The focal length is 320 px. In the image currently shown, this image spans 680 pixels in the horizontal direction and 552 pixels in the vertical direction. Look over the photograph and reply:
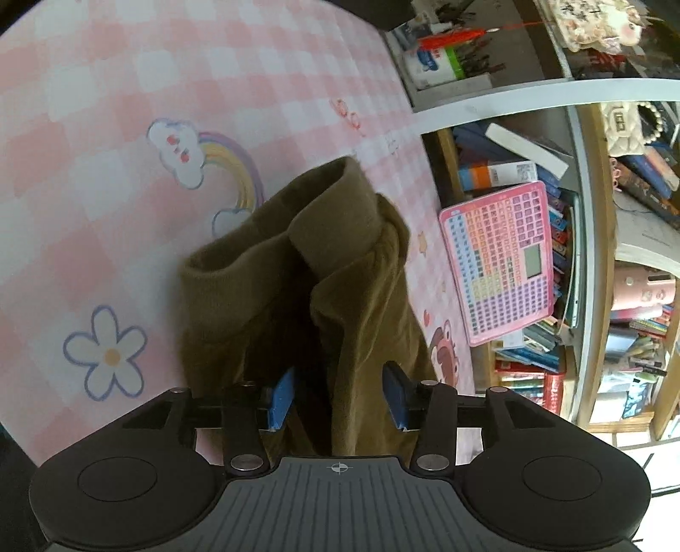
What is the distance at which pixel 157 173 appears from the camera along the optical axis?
12.2cm

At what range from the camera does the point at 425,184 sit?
0.465 meters

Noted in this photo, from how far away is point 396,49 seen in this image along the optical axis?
463mm

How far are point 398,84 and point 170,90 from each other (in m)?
0.422

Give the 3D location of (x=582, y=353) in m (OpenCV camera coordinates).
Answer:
(0.646, 0.163, 0.656)

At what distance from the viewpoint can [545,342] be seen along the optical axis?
65.8 cm

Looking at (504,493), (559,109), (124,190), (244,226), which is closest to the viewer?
(504,493)

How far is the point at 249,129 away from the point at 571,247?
612 mm

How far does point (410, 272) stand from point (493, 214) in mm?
245

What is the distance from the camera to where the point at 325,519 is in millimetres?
45

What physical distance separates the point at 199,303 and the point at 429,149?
0.544 meters

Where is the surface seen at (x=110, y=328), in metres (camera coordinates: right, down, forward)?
(-0.092, 0.014, 0.102)

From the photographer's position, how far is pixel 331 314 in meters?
0.130

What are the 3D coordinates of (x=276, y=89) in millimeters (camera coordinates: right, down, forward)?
(-46, -148, 193)

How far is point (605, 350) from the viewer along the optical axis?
0.513m

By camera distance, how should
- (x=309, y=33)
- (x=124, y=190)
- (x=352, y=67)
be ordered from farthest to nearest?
(x=352, y=67)
(x=309, y=33)
(x=124, y=190)

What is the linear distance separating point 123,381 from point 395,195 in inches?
12.94

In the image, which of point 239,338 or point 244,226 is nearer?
point 239,338

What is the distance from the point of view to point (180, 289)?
0.133 meters

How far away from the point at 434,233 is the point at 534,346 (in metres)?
0.458

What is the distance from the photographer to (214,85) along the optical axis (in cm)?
14.8

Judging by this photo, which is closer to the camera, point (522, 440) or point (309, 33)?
point (522, 440)

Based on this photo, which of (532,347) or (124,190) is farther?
(532,347)
